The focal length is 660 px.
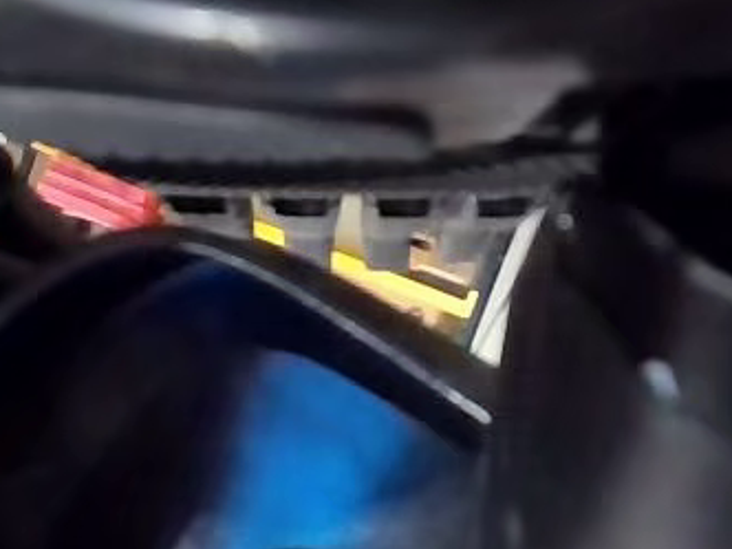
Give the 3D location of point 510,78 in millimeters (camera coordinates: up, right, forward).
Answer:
(15, 11, 54)

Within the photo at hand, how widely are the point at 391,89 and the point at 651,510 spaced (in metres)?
0.038

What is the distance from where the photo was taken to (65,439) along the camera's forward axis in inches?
4.26

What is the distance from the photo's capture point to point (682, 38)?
0.162 ft

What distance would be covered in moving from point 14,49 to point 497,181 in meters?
0.044

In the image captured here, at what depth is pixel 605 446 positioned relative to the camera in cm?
5.1

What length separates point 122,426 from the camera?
0.110m

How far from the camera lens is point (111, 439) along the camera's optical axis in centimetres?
11.1

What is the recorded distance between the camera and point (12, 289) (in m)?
0.122

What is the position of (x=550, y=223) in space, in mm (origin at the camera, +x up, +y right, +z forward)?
(5, 17, 61)

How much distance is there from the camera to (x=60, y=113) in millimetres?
57

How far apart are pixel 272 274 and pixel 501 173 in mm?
43

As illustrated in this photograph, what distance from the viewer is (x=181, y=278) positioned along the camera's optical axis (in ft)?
0.376

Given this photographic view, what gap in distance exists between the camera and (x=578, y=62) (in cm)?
5.2

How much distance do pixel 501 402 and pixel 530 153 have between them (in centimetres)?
2.4

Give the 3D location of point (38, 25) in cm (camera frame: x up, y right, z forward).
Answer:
(1.8, -2.4, 5.0)

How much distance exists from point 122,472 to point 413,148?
0.277ft
